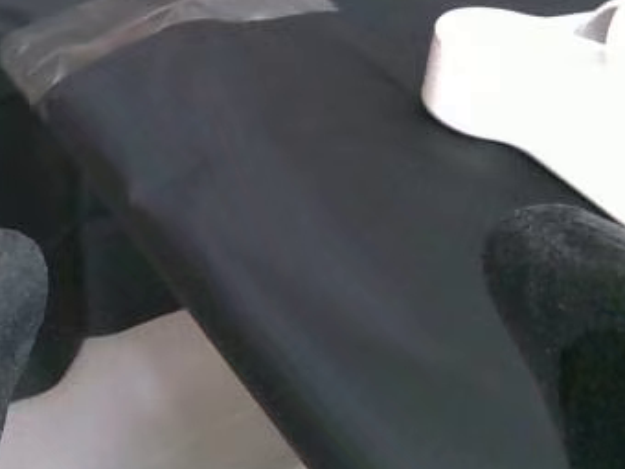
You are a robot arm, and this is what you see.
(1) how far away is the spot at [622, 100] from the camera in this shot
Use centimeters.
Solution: About 28.6 cm.
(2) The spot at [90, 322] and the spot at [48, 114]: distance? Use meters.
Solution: roughly 0.593 m
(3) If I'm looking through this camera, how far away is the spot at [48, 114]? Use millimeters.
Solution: I'd say 292 mm.
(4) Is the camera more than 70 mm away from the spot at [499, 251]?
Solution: Yes
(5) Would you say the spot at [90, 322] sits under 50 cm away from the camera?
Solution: No
